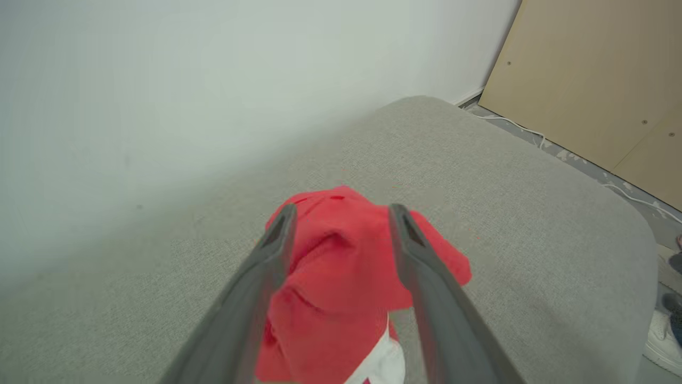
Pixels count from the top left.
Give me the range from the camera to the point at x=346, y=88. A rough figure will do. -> 58cm
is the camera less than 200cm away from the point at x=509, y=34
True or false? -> true
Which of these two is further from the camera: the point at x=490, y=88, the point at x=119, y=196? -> the point at x=490, y=88
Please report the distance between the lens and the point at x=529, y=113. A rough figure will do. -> 114cm
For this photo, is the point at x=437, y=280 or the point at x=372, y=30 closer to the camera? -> the point at x=437, y=280
